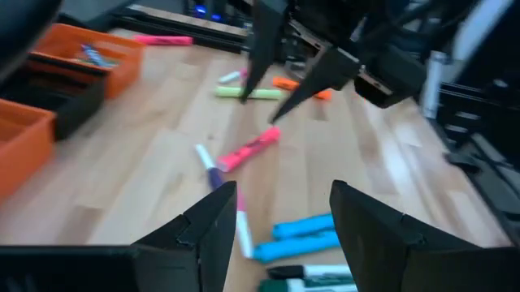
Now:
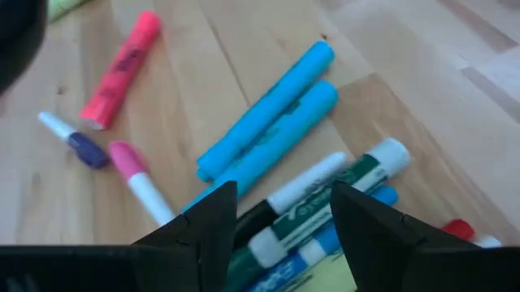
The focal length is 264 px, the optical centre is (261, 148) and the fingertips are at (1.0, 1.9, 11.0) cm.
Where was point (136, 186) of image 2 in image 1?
[239, 217]
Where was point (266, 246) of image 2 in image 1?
[298, 287]
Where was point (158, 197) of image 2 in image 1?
[247, 230]
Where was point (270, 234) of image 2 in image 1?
[300, 283]
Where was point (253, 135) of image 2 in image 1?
[309, 231]
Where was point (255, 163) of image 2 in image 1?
[305, 245]
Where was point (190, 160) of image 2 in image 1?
[268, 221]
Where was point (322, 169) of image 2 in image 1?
[336, 269]
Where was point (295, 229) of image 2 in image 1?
[314, 287]
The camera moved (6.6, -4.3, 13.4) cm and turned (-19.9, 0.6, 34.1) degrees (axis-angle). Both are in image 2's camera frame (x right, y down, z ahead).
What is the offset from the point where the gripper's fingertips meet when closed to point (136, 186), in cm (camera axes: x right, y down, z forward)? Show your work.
Match in image 1: (239, 217)
Lens distortion: small
Without the rotation = (239, 217) rotated by (19.9, -0.6, -34.1) degrees = (252, 130)
Disparity in x = 252 − 136 = 116 px
Pixels from centre = 252 − 261 = -9 px
Depth = (focal length × move right − pixels from centre × move ahead) ÷ disparity = (264 × 6.6 − (-9) × 13.4) ÷ 116 = (1742.4 − (-120.6)) ÷ 116 = 1863 ÷ 116 = 16.1 cm
Right of the camera = (x − centre x) × depth ÷ focal length = (136 − 261) × 16.1 ÷ 264 = -7.6 cm
Down from the camera = (y − centre y) × depth ÷ focal length = (186 − 148) × 16.1 ÷ 264 = 2.3 cm
Offset = (right, down, depth) − fingertips = (-7.6, 2.3, 16.1) − (1.0, 1.9, 11.0) = (-8.6, 0.4, 5.1) cm
Would closing now pinch that exact spot? no
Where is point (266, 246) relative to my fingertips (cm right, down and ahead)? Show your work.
Match in image 1: (298, 287)
Lens distortion: small
Without the rotation = (298, 287) rotated by (19.9, -0.6, -34.1) degrees = (332, 151)
Disparity in y = 151 − 246 = -95 px
Pixels from centre = 151 − 148 = 3 px
Depth = (focal length × move down − pixels from centre × move ahead) ÷ disparity = (264 × (-4.3) − 3 × 13.4) ÷ (-95) = (-1135.2 − 40.2) ÷ (-95) = -1175.4 ÷ (-95) = 12.4 cm
Right of the camera = (x − centre x) × depth ÷ focal length = (266 − 261) × 12.4 ÷ 264 = 0.2 cm
Down from the camera = (y − centre y) × depth ÷ focal length = (246 − 148) × 12.4 ÷ 264 = 4.6 cm
Offset = (right, down, depth) − fingertips = (0.2, 4.6, 12.4) − (1.0, 1.9, 11.0) = (-0.8, 2.7, 1.4) cm
Would closing now pinch that exact spot? no
